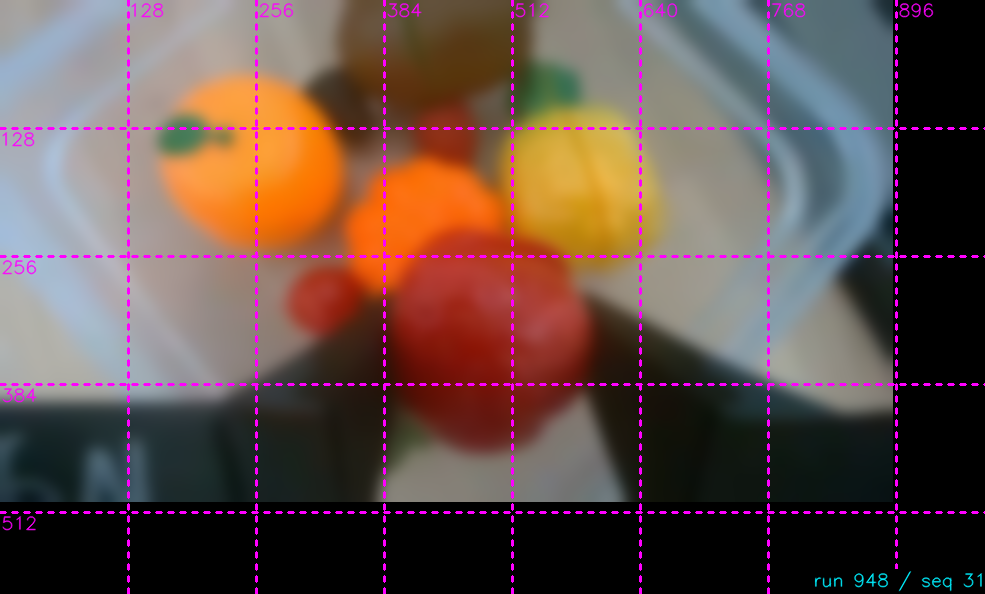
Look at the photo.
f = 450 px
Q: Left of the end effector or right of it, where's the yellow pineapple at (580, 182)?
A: Right.
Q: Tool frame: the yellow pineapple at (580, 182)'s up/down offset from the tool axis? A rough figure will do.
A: Up 3 cm.
